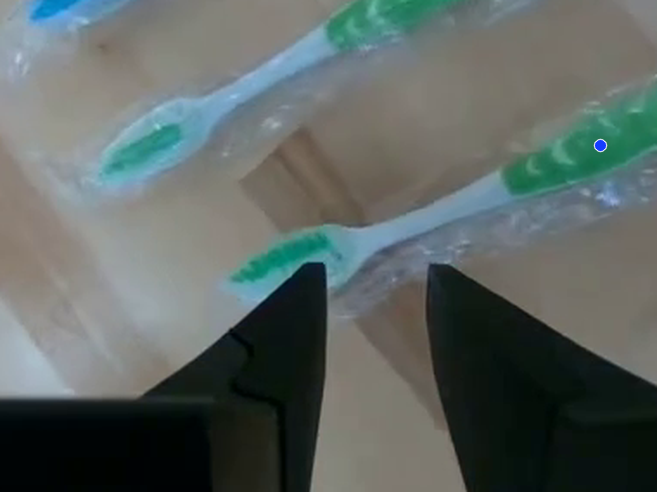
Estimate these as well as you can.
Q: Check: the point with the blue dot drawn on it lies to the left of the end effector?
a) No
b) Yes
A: a
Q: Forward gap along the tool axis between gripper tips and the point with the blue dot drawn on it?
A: 0.4 inches
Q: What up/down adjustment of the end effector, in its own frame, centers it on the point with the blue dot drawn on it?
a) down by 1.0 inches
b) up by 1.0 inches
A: b
